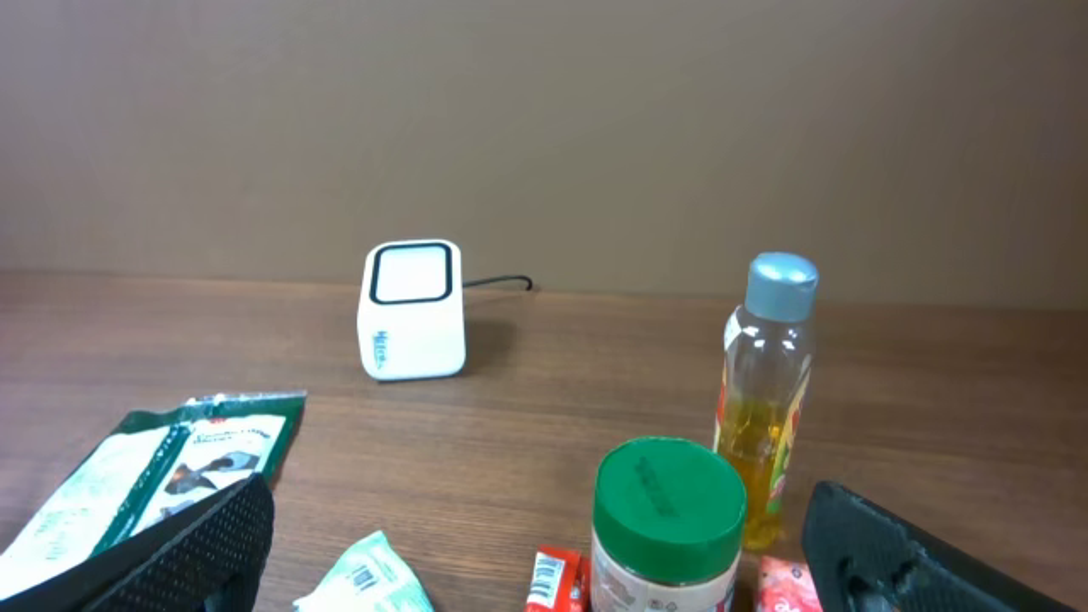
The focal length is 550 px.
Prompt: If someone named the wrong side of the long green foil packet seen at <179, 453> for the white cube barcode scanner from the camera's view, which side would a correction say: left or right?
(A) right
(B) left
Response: (A) right

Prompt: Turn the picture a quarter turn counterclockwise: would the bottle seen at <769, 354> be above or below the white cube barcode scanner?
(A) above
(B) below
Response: (A) above

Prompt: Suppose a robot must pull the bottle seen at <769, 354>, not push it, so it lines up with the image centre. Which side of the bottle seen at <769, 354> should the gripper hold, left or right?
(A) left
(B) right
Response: (A) left

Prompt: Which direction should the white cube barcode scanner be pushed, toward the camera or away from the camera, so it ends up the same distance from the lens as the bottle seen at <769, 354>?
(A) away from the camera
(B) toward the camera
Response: (B) toward the camera

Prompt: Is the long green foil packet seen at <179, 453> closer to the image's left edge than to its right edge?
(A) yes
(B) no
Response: (A) yes

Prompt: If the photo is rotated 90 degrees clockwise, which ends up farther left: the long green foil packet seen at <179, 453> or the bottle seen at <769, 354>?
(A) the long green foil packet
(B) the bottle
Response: (A) the long green foil packet

